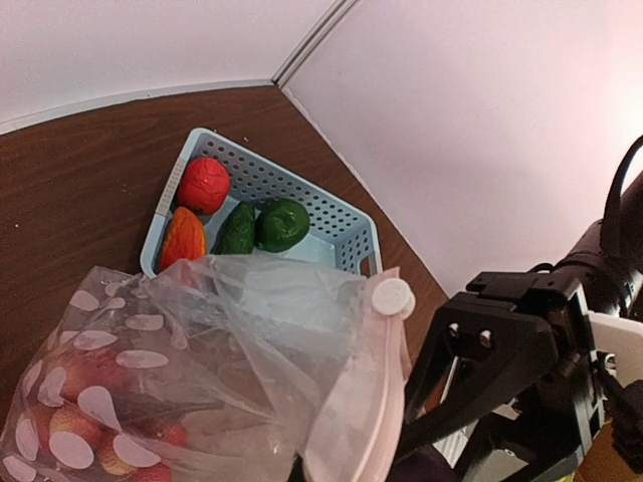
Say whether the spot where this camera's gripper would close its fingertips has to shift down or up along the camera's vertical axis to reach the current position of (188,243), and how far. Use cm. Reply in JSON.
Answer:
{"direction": "up", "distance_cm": 6.1}

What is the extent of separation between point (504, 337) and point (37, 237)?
396 millimetres

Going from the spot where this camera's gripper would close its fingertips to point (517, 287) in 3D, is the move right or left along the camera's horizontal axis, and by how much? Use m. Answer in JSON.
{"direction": "right", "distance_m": 0.080}

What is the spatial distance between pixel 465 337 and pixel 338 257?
1.302ft

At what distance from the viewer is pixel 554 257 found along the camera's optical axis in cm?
62.4

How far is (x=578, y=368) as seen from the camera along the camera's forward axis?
108 mm

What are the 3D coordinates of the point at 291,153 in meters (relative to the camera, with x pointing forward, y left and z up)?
(0.616, 0.073, 0.185)

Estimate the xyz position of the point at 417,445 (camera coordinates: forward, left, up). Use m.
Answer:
(0.109, -0.032, -0.072)

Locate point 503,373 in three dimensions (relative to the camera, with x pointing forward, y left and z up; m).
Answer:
(0.103, -0.061, -0.043)

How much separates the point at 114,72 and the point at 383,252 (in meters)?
0.56

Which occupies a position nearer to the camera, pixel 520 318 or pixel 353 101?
pixel 520 318

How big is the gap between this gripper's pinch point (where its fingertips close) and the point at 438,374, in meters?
0.07

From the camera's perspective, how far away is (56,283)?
25.5 centimetres

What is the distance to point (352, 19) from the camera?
625 millimetres

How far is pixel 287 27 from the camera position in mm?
586

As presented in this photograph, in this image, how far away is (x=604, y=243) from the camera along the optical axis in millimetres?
148

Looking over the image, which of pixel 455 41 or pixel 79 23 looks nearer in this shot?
pixel 79 23

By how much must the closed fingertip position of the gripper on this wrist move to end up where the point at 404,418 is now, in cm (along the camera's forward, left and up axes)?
(2.9, -2.8, -1.4)

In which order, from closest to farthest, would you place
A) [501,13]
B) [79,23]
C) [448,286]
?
[79,23] → [501,13] → [448,286]

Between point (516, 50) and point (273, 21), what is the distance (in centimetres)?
47.0

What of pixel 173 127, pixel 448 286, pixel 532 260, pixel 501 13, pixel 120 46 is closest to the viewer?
pixel 120 46

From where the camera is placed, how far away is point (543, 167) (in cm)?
57.0

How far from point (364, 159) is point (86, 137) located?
565 mm

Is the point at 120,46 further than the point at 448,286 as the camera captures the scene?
No

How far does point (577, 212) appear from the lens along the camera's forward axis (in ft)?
1.85

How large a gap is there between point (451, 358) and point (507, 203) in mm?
599

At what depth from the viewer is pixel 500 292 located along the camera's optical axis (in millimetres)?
137
